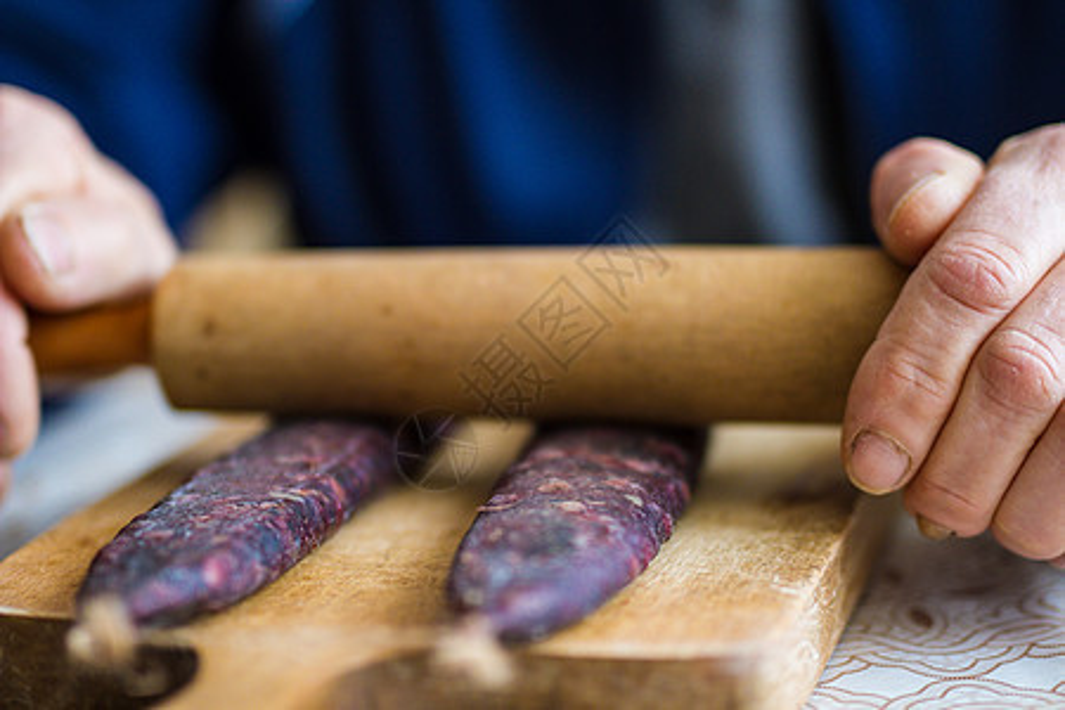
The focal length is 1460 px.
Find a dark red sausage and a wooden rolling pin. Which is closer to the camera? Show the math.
Dark red sausage: at (242, 521), depth ≈ 30.1 cm
Wooden rolling pin: at (500, 332), depth ≈ 36.1 cm
Comparison: 30.1 < 36.1
Closer: dark red sausage
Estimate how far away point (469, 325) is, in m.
0.364
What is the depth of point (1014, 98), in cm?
48.9
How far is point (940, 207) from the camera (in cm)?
32.8
